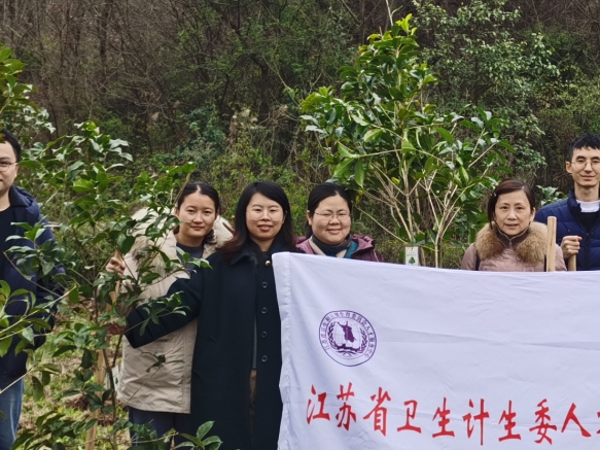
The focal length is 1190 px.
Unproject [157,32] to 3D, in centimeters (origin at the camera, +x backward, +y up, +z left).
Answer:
(-1767, 267, 193)

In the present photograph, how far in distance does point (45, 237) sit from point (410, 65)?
6.14ft

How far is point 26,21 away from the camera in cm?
1917

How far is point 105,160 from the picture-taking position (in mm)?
4796

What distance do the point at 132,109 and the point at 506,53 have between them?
5848mm

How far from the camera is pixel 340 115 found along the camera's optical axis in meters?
5.68

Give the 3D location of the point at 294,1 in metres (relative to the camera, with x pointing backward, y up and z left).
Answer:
(-16.50, 2.95, 0.02)

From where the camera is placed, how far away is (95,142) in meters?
4.72

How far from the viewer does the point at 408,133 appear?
5645 mm

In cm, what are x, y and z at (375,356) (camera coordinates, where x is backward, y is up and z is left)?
(-479, -53, -30)

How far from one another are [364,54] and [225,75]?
36.2 feet

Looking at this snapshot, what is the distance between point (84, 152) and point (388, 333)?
1.35 meters

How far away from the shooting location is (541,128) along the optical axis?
15.7 m

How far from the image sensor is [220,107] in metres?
16.9

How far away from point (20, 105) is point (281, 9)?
12298 mm

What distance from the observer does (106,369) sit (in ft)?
16.2

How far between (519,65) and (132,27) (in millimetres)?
6115

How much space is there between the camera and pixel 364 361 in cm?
479
